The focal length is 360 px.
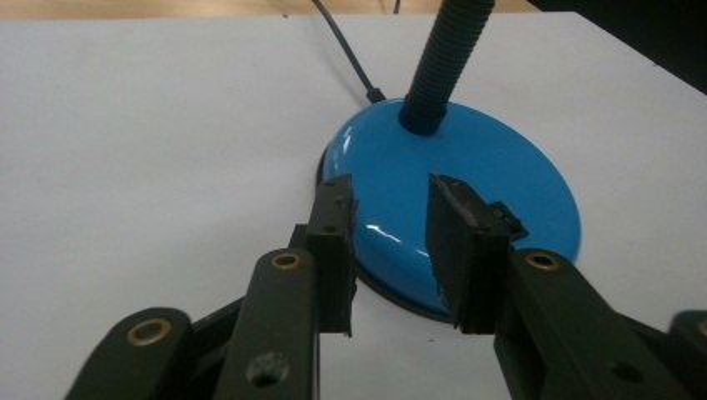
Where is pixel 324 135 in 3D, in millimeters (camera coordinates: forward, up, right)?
(223, 39, -17)

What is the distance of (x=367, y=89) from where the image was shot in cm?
24.5

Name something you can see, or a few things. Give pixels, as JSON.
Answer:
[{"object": "black switch", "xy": [504, 219]}, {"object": "dark cord", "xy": [345, 50]}]

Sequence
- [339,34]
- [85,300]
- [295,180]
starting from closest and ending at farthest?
[85,300]
[295,180]
[339,34]

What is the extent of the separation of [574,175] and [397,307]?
16.9 cm

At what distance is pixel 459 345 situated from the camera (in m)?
0.152

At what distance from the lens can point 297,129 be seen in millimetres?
222

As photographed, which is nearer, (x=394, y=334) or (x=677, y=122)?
(x=394, y=334)

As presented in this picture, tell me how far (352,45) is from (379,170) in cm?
17.4

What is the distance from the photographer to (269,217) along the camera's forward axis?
0.176 m

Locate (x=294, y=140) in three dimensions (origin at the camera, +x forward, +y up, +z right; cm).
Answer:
(21.5, 3.5, -3.4)

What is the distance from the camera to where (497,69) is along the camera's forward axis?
1.083 ft

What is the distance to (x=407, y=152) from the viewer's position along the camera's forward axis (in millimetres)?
188

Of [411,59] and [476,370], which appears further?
[411,59]

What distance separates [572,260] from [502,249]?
116 mm

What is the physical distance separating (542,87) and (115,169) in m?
0.335

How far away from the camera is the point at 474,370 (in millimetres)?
146

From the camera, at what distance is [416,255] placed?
151mm
